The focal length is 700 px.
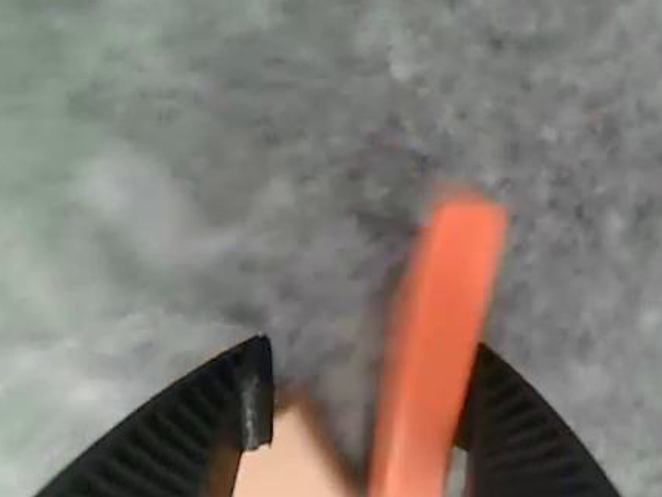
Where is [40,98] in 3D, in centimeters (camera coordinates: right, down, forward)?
(-4.6, -2.4, 11.0)

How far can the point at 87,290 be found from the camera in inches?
4.92

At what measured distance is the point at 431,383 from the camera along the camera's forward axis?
0.111 metres

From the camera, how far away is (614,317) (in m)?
0.121

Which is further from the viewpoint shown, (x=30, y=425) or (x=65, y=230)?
(x=30, y=425)

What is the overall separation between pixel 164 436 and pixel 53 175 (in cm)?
4.8

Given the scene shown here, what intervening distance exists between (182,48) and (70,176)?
3.0 centimetres

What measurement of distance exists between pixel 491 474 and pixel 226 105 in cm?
6.6

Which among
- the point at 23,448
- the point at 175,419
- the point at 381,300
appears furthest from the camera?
the point at 23,448

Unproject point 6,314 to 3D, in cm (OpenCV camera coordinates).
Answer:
(-6.0, 1.2, 12.9)

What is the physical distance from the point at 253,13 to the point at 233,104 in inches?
0.55

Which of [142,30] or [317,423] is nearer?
[142,30]

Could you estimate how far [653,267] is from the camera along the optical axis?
11.7 cm

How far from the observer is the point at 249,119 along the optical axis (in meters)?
0.109

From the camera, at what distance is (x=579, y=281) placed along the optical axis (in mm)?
119

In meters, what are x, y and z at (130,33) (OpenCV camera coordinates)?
(-0.030, -0.032, 0.104)

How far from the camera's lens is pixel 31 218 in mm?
119

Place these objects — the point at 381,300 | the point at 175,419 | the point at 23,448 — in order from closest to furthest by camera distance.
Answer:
the point at 175,419 → the point at 381,300 → the point at 23,448

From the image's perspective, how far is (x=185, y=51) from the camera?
0.105 metres

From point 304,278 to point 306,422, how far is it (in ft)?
0.100

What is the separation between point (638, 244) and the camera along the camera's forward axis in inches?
4.56
